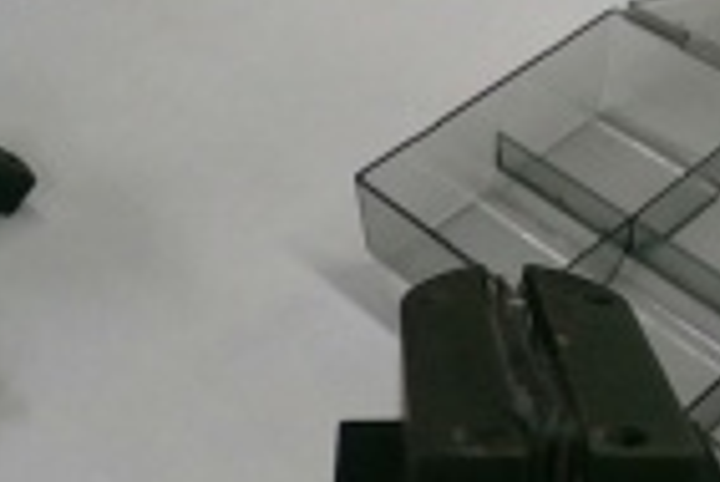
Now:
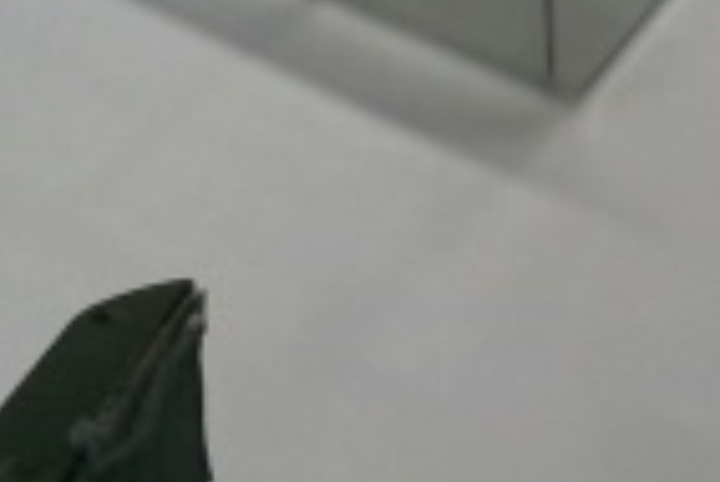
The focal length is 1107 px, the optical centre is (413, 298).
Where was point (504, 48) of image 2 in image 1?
out of view
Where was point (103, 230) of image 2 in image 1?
out of view
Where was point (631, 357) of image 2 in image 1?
out of view
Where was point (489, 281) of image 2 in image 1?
out of view
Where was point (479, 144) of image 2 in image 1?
out of view
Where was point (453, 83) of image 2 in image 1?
out of view
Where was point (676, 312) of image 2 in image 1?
out of view
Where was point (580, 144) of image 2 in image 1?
out of view
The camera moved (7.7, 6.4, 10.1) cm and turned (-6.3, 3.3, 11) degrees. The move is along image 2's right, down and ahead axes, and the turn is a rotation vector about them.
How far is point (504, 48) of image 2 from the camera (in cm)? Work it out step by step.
Match in image 1: out of view, so can't triangulate
Depth ≈ 20.0 cm
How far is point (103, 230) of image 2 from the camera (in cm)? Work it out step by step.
Match in image 1: out of view, so can't triangulate
Depth ≈ 19.7 cm
